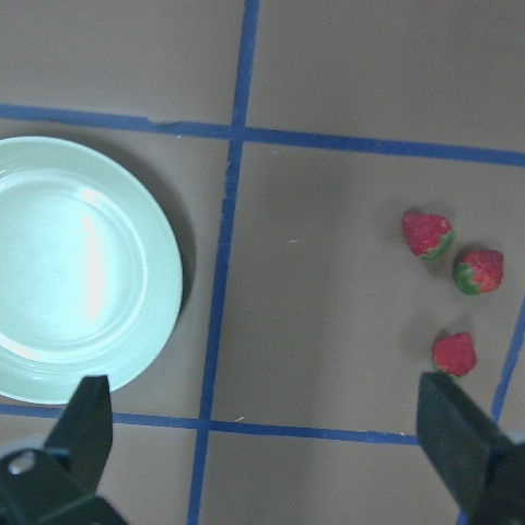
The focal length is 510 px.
Q: To drag the red strawberry @ (430, 234) toward the middle of the image, which side of it do you hold, left or right?
A: left
Q: When packing items in order from the camera's right side to its left side, would the gripper be packed before the red strawberry @ (430, 234)?
A: no
